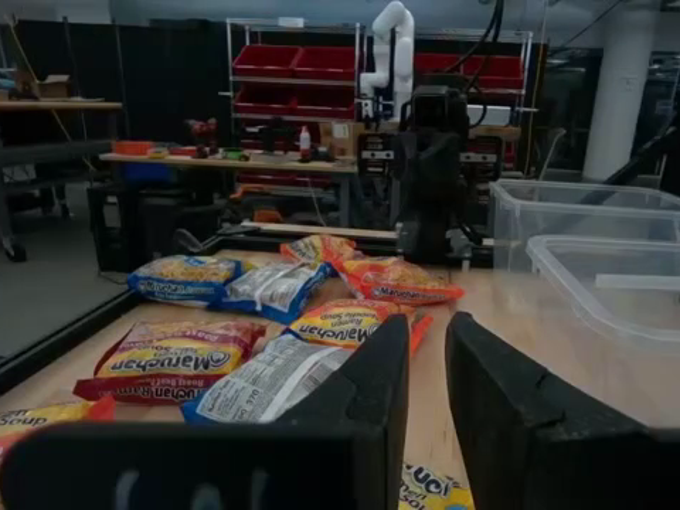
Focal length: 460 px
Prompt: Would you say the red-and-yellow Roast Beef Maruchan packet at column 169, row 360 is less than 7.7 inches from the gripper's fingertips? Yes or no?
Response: No.

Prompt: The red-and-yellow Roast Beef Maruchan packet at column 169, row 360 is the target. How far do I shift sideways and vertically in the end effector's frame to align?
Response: 7.9 inches left, 6.2 inches down.

